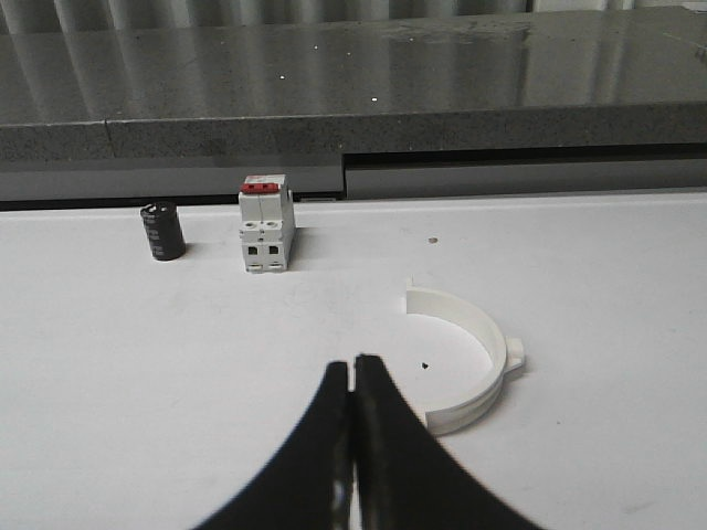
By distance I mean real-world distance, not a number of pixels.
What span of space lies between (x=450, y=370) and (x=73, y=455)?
23.3 centimetres

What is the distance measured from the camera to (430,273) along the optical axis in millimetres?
461

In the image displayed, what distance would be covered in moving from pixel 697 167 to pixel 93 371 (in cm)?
59.2

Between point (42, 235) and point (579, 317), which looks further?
point (42, 235)

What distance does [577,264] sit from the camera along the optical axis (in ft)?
1.514

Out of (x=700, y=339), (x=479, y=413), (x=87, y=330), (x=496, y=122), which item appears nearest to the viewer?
(x=479, y=413)

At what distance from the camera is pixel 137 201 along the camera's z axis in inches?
23.28

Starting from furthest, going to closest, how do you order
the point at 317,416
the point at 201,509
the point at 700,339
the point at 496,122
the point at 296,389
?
the point at 496,122, the point at 700,339, the point at 296,389, the point at 201,509, the point at 317,416

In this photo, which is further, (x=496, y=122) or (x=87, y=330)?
(x=496, y=122)

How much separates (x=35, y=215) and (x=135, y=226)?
119mm

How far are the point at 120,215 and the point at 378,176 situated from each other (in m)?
0.274

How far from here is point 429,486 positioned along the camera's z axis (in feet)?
0.225

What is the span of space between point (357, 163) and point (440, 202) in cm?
9.8

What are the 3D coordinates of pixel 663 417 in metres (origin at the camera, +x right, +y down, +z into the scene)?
(0.182, 0.096, 0.319)

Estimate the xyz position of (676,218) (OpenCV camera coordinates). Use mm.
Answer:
(309, -32, 520)

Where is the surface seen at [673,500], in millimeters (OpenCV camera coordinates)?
(162, 125, 274)

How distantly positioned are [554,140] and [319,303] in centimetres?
28.3

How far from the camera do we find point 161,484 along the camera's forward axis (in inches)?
11.66

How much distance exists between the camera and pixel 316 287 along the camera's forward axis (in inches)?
17.65

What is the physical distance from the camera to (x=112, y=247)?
518mm

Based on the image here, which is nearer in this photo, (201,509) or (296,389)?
(201,509)

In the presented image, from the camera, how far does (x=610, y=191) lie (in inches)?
22.62

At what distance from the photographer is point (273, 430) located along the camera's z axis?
0.324m
